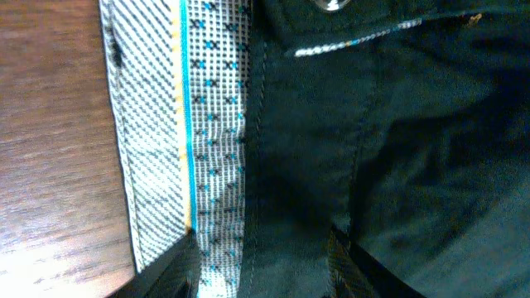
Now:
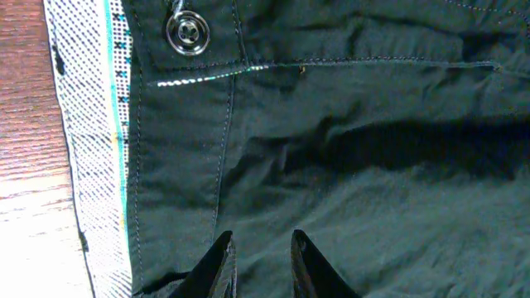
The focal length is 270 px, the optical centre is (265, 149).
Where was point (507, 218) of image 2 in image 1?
out of view
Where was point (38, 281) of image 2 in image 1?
out of view
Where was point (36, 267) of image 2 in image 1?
out of view
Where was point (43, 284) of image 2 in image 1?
out of view
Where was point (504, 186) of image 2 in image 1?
out of view
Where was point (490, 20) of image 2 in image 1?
out of view
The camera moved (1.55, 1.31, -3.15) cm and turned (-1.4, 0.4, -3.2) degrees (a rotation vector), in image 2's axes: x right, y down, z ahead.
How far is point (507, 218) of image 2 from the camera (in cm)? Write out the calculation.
Same point in image 1: out of view, so can't triangulate
Depth by eye ≈ 20.0 cm
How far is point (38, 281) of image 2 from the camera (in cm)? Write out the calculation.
Same point in image 1: out of view, so can't triangulate
Depth by eye ≈ 12.7 cm
